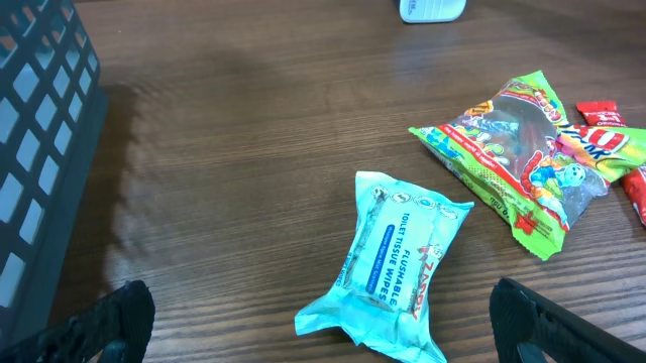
How far off is the teal plastic wipes packet at (373, 304) from the fingertips in each gripper direction?
Options: left 3cm, down 6cm, forward 6cm | right 3cm, up 6cm, forward 6cm | right 3cm, down 6cm, forward 6cm | left 3cm, up 6cm, forward 6cm
right 3cm, down 6cm, forward 6cm
How far the fingers are from the red packet at (600, 111)?
Options: 36cm | 66cm
36cm
